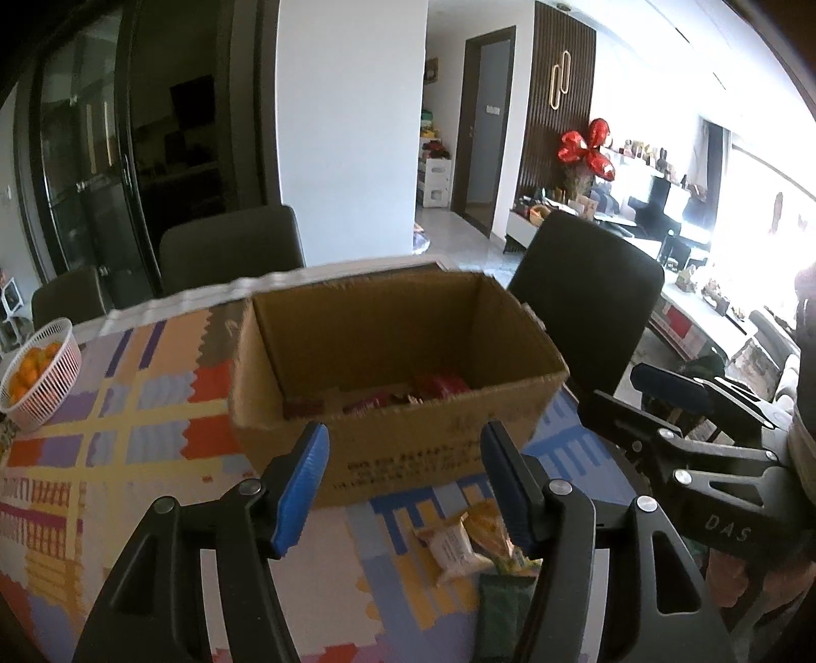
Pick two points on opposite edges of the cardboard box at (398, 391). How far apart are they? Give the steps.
True span ≈ 19.7 cm
Edge pixels: (378, 274), (415, 488)
Apparent span = √((415 − 378)² + (488 − 274)²) = 217 px
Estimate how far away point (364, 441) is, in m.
0.188
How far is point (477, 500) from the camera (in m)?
0.275
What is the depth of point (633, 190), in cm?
241.5
